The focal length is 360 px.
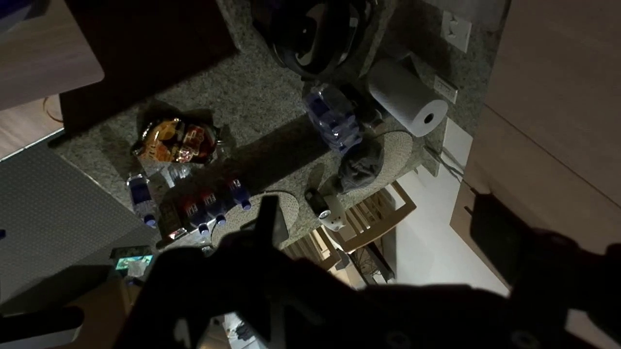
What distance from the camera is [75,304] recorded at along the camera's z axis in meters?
2.614

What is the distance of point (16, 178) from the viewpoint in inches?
71.65

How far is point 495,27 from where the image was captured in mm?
902

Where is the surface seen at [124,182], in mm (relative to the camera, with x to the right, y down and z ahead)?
(-601, 25, 1139)

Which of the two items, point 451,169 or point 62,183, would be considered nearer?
point 451,169

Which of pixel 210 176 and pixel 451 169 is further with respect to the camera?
pixel 451 169

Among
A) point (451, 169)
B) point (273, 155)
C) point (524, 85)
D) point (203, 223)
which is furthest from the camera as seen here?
point (451, 169)

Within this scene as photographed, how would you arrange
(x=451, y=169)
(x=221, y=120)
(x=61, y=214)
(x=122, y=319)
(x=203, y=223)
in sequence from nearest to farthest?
(x=221, y=120), (x=203, y=223), (x=451, y=169), (x=61, y=214), (x=122, y=319)

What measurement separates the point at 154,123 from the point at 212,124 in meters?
0.187

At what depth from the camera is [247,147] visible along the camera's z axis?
50.99 inches

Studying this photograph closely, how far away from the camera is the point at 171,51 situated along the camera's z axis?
1.037 metres

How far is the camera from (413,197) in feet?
7.271

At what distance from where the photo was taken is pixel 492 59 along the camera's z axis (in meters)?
1.007

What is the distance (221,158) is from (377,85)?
2.060 feet

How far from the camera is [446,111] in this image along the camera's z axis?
123.9cm

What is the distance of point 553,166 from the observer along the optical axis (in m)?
0.608

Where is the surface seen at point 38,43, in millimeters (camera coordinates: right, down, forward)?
(-450, -217, 584)

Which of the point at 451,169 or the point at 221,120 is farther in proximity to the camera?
the point at 451,169

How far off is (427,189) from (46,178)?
6.734 ft

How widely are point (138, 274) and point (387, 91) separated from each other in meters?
2.436

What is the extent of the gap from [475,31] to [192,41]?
81.3 centimetres

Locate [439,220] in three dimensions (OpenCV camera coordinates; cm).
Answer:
(72.7, 25.9, 204.4)

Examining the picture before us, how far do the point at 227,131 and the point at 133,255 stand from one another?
75.90 inches
